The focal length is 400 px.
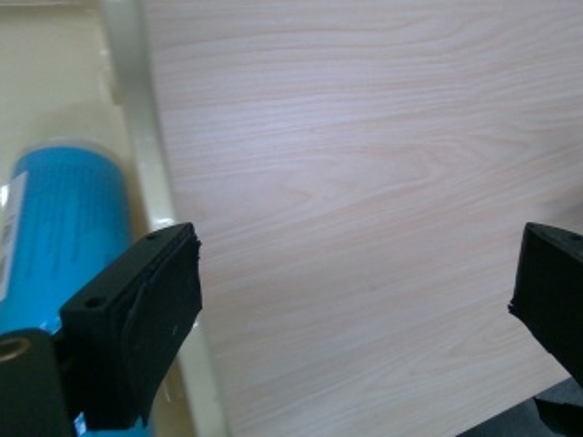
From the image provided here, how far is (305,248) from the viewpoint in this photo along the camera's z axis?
317 millimetres

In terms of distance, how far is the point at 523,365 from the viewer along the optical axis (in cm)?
36.8

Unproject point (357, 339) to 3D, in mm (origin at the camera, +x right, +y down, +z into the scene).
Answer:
(55, 100, 324)

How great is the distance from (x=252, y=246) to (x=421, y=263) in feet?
0.496

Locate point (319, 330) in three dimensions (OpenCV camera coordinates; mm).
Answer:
(23, 90, 316)

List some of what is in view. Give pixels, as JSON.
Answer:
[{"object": "white label", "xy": [11, 239]}]

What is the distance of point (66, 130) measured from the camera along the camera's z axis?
0.278 metres

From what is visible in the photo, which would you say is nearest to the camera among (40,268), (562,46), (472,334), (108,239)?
(40,268)

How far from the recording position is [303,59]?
323mm

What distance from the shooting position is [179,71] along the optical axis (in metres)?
0.297

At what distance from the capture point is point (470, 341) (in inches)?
13.92

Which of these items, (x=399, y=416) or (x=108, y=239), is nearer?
(x=108, y=239)

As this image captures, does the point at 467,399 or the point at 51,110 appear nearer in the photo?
the point at 51,110

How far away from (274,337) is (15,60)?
0.855 ft

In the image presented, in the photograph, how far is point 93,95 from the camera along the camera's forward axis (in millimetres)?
283

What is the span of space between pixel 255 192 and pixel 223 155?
3.7 cm

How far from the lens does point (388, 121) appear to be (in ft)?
1.121

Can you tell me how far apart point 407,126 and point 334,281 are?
152 mm
